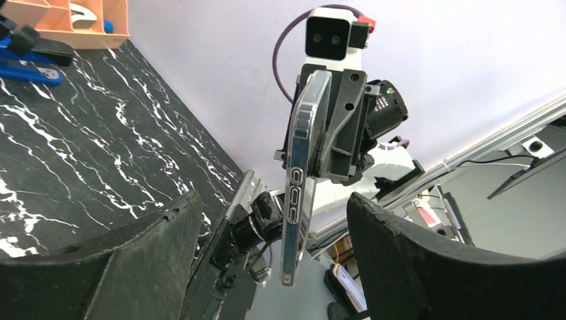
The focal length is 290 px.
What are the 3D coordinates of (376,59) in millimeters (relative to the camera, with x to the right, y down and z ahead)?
(241, -253, 703)

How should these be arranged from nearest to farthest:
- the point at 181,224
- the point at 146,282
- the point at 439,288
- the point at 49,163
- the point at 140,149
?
the point at 439,288
the point at 146,282
the point at 181,224
the point at 49,163
the point at 140,149

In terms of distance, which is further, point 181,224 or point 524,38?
point 524,38

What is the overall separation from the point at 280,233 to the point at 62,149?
1.183 ft

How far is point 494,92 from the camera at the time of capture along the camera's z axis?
27.71 inches

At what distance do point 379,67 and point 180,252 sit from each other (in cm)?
71.3

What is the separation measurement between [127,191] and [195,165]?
20.8 centimetres

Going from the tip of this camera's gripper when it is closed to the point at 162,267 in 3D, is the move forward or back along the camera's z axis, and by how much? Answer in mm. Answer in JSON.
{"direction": "back", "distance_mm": 51}

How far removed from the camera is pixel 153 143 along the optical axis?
1.823 ft

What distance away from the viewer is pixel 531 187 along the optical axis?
9.388 feet

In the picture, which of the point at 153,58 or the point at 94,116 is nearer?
the point at 94,116

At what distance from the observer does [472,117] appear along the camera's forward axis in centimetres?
73.3

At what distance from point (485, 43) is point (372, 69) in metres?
0.260

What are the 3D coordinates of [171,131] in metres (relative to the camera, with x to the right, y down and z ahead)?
(-0.233, -0.070, 0.635)

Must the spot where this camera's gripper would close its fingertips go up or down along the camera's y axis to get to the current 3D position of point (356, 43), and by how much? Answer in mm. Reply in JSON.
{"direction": "up", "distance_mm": 134}

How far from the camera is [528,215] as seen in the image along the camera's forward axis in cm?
269.0

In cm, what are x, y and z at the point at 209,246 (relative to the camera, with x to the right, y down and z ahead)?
(-12.4, 15.1, 52.0)

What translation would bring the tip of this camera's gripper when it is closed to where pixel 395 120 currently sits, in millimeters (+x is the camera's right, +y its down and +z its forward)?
(142, -68, 192)

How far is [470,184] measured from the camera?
3.296m

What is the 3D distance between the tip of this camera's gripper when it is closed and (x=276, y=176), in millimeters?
692

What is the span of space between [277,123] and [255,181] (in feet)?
0.581

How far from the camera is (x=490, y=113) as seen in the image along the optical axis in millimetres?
723

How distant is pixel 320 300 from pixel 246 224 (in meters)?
0.357

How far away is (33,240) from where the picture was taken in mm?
299

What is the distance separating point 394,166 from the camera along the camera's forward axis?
0.522 m

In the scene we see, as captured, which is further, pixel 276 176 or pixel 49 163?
pixel 276 176

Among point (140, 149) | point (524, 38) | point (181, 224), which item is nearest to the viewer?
point (181, 224)
